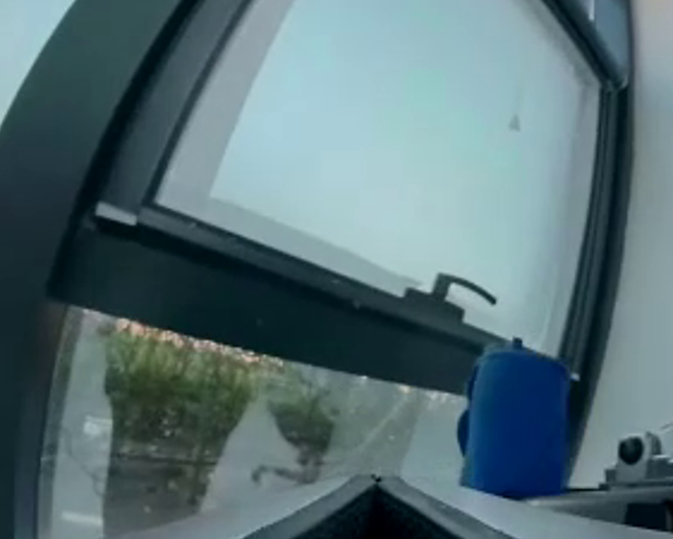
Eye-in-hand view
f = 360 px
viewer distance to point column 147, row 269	30.6 cm
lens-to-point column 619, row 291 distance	69.6 cm
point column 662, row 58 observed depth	72.0 cm
